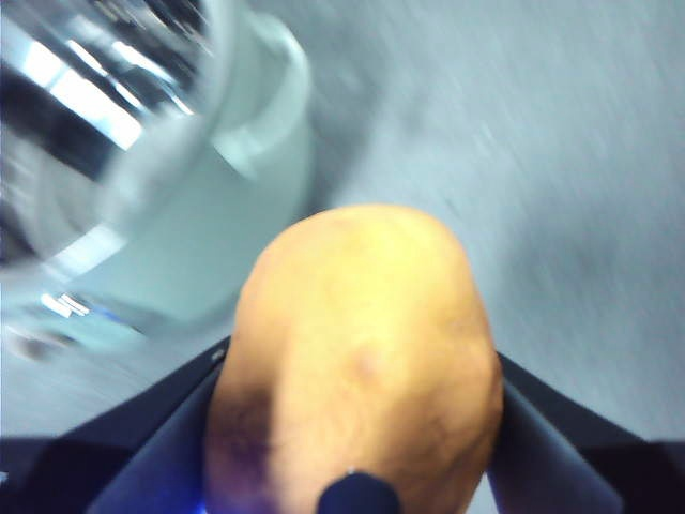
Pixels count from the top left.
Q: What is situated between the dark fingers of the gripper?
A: A rounded orange-brown object
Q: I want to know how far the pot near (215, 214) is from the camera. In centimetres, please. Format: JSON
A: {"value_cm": 25.3}
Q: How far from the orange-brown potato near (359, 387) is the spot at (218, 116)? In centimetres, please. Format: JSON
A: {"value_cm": 18.6}
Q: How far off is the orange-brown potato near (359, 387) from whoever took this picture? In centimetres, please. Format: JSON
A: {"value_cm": 7.6}
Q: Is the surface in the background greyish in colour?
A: Yes, the surface in the background is greyish.
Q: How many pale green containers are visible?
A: There is one pale green container visible.
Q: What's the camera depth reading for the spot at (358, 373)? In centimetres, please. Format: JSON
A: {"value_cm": 7.7}
